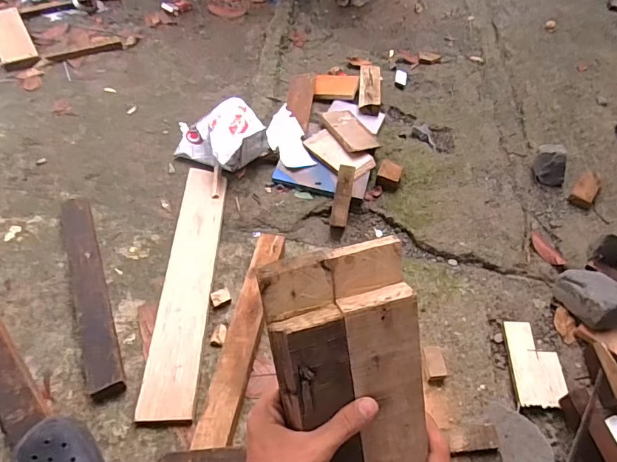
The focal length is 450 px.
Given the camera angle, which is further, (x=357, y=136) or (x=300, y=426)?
(x=357, y=136)

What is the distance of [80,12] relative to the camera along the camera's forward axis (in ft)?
5.65

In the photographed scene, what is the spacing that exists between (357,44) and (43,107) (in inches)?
41.19

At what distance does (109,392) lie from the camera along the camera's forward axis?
33.52 inches

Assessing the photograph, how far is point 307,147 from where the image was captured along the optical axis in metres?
1.23

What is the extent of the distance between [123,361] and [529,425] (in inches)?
29.82

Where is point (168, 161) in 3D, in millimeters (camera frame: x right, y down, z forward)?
(-377, -190, 1249)

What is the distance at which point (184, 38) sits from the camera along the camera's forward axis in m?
1.66

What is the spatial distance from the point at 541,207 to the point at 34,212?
4.216 ft

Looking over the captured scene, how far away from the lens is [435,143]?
4.356 ft

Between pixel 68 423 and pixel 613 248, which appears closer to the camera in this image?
pixel 68 423

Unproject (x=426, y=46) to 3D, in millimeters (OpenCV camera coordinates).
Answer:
(448, -698, 1661)

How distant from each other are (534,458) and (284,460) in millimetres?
577

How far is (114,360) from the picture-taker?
2.841 feet

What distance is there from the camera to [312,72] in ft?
4.93

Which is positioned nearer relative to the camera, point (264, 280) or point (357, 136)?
point (264, 280)

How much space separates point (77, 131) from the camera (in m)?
1.33

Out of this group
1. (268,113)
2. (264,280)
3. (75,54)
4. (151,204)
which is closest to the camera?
(264,280)

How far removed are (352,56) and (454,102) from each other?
401 millimetres

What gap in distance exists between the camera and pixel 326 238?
1.14 metres

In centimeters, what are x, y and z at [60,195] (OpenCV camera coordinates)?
(-61.6, -8.8, 116.9)

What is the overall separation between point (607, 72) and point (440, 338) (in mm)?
1273

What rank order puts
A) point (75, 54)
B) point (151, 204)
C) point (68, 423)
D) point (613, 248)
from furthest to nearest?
1. point (75, 54)
2. point (151, 204)
3. point (613, 248)
4. point (68, 423)
